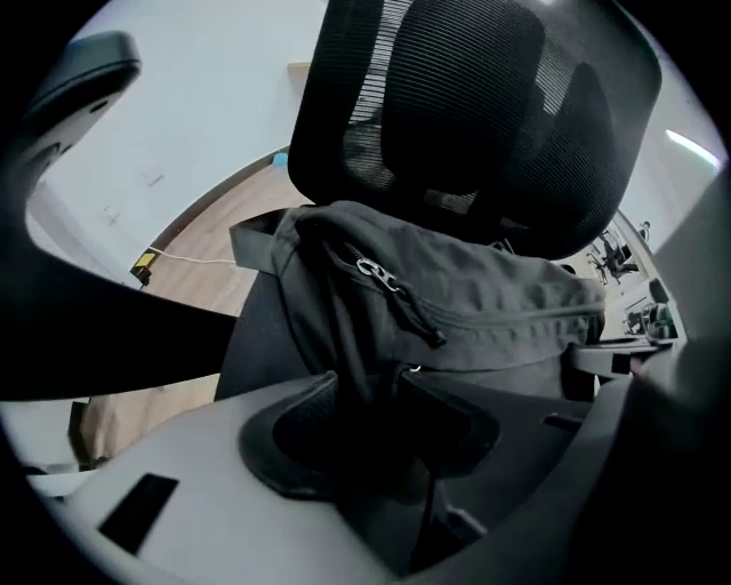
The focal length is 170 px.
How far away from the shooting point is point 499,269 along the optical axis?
16.6cm

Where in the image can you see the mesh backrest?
(480,103)

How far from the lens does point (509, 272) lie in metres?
0.17

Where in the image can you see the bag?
[480, 297]
